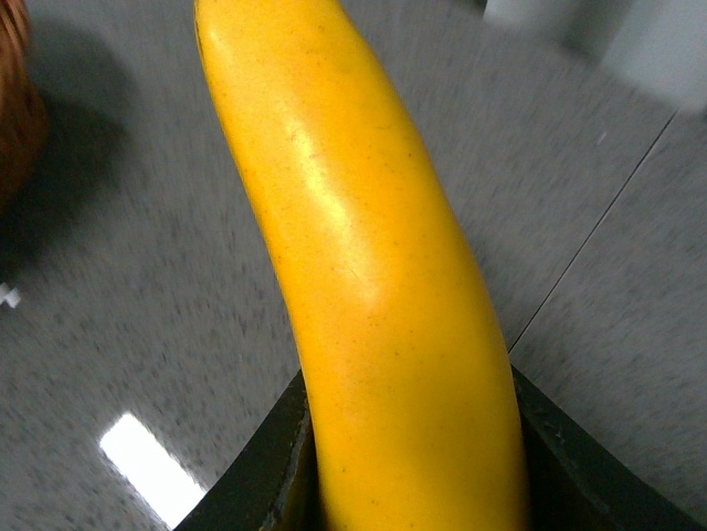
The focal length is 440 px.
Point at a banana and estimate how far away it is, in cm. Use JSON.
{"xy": [405, 367], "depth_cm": 6.6}
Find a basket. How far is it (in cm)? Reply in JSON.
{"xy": [23, 111], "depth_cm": 24.0}
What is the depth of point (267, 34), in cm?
7.8
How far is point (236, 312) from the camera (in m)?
0.228
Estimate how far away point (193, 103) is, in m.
0.303
